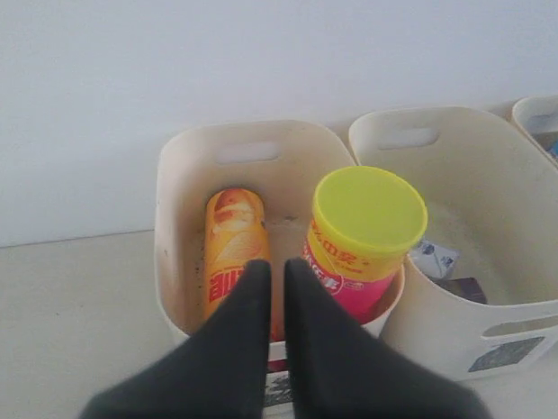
<question>How far away from the viewer does point (217, 277) sit?</question>
<answer>approx. 0.405 metres</answer>
<question>whether point (404, 296) is farther from the viewer than the yellow canister located at (231, 246)
Answer yes or no.</question>
<answer>no</answer>
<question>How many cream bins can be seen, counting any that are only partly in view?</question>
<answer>Three bins</answer>
<question>Let me know the depth of the spot located at (434, 258).</question>
<answer>approx. 0.439 metres</answer>
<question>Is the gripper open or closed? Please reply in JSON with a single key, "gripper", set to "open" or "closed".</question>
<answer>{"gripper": "open"}</answer>
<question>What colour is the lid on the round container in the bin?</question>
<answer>The lid is bright yellow.</answer>
